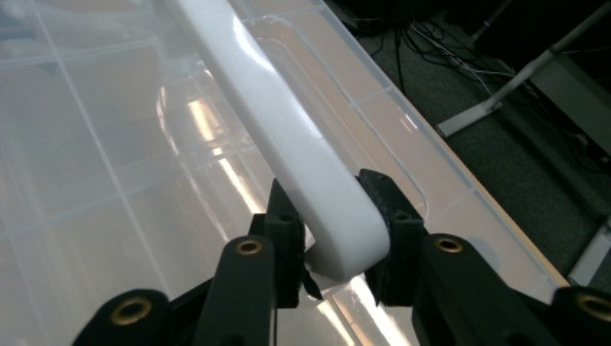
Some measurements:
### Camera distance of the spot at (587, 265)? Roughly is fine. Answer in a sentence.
Seen from the camera, the spot at (587, 265) lies at a depth of 49 inches.

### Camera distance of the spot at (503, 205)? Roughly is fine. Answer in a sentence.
Seen from the camera, the spot at (503, 205) lies at a depth of 52 inches.

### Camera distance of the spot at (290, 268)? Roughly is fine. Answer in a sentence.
Seen from the camera, the spot at (290, 268) lies at a depth of 3 inches.

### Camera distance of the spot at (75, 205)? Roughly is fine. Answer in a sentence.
Seen from the camera, the spot at (75, 205) lies at a depth of 9 inches.

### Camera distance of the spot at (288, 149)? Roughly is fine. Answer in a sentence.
Seen from the camera, the spot at (288, 149) lies at a depth of 4 inches.

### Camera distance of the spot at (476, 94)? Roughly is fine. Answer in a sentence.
Seen from the camera, the spot at (476, 94) lies at a depth of 63 inches.

